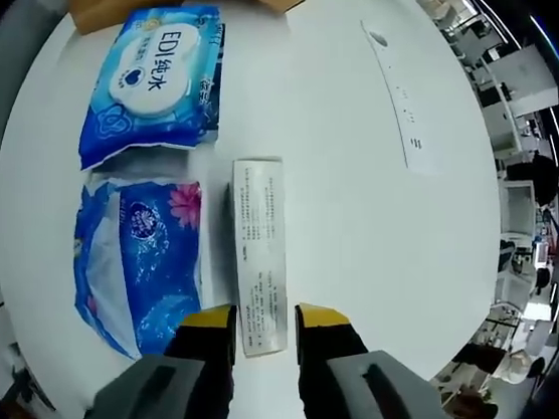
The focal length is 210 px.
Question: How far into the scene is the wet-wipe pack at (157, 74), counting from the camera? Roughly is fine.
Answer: The wet-wipe pack at (157, 74) sits 13 cm from the camera.

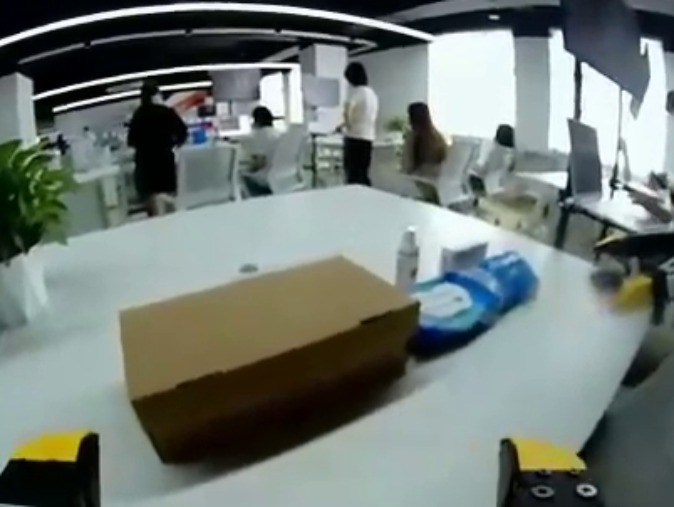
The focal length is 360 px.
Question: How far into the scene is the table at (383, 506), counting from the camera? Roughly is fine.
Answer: The table at (383, 506) sits 24 cm from the camera.

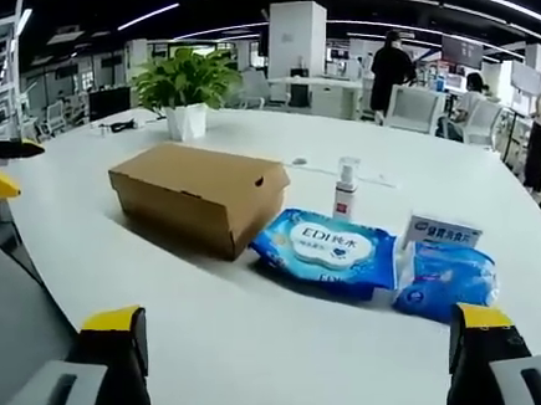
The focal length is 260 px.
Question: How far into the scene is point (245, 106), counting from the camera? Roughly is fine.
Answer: Point (245, 106) sits 323 cm from the camera.

